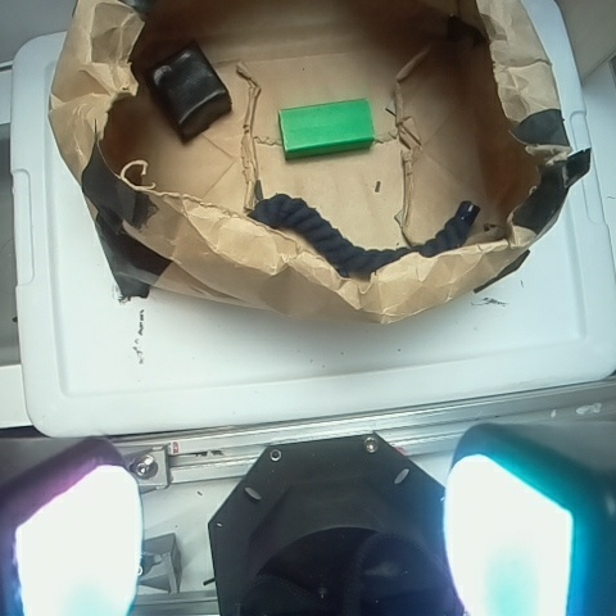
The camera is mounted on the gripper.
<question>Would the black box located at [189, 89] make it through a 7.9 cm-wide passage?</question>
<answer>Yep</answer>
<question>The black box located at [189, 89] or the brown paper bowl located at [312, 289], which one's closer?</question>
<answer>The brown paper bowl</answer>
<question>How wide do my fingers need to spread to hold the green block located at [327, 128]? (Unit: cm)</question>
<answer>3.3 cm</answer>
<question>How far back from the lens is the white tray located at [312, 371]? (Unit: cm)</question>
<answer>28.5 cm</answer>
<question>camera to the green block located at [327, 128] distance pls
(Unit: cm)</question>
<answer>27.8 cm</answer>
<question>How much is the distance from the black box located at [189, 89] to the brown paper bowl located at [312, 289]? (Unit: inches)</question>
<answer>7.2 in</answer>
